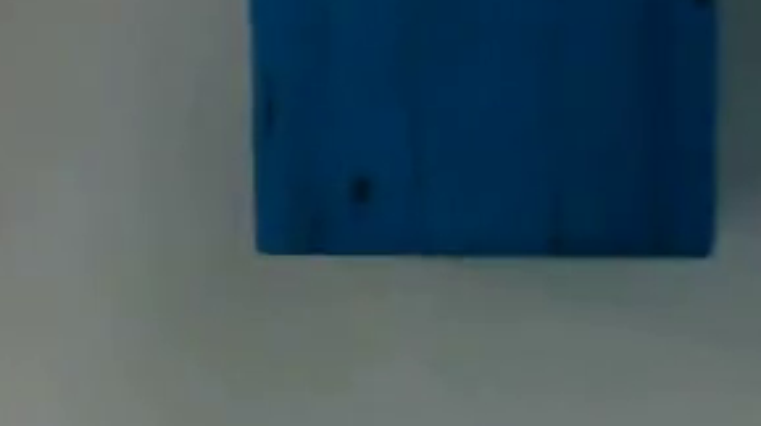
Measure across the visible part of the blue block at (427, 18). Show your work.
Real size ≈ 4.9 cm
Endpoints: (253, 20), (714, 16)
Size in pixels = √((714 − 253)² + (20 − 16)²) = 461 px
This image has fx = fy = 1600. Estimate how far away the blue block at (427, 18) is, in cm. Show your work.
Depth = focal length × real size / size in pixels = 1600 × 4.9 / 461 = 17.0 cm
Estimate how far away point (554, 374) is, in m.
0.220
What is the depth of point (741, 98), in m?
0.217
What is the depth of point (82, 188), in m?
0.225
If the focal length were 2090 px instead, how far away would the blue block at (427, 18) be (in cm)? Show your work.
Depth = focal length × real size / size in pixels = 2090 × 4.9 / 461 = 22.2 cm
